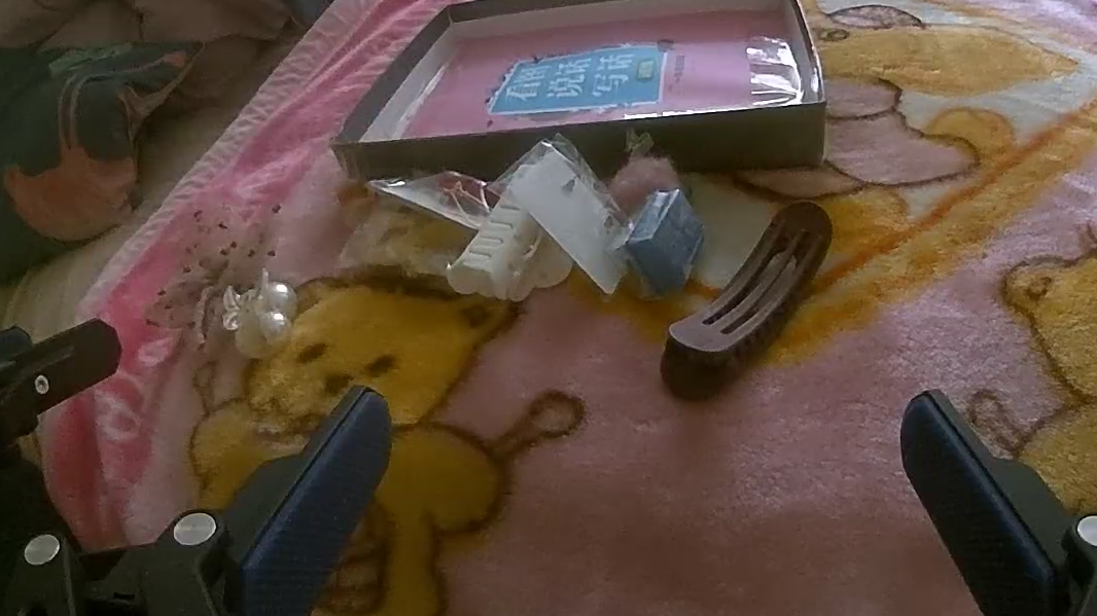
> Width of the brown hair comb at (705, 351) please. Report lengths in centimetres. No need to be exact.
3 centimetres
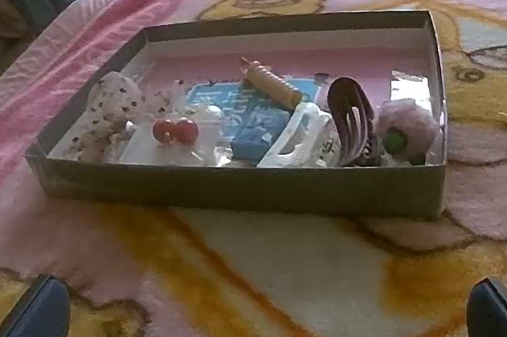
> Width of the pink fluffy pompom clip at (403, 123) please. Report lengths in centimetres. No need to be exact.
4 centimetres
